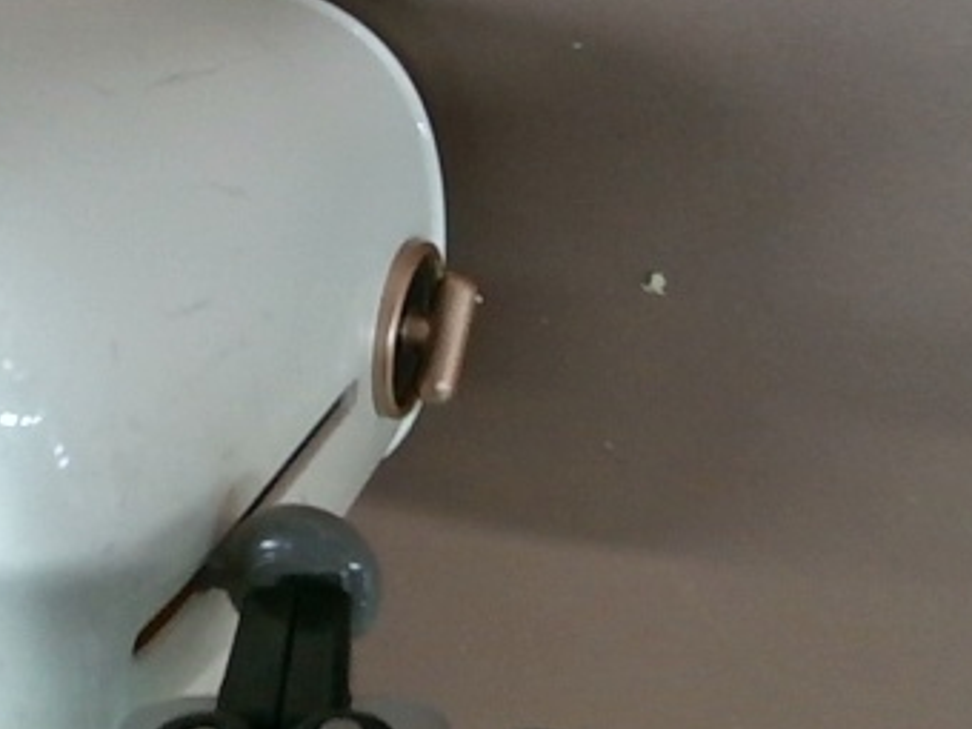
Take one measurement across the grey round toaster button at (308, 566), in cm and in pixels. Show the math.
Real size ≈ 2.3 cm
Edges: (221, 547), (377, 582)
Size in the image = sqrt((377 - 221)^2 + (582 - 547)^2) = 160 px
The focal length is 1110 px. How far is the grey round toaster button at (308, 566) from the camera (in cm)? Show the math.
Distance from the camera = focal length * real size / size in the image = 1110 * 2.3 / 160 = 16.0 cm
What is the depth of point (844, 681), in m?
0.285
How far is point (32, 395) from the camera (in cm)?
13.6
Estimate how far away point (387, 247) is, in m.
0.228
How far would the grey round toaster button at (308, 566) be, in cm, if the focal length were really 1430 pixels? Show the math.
Distance from the camera = focal length * real size / size in the image = 1430 * 2.3 / 160 = 20.6 cm
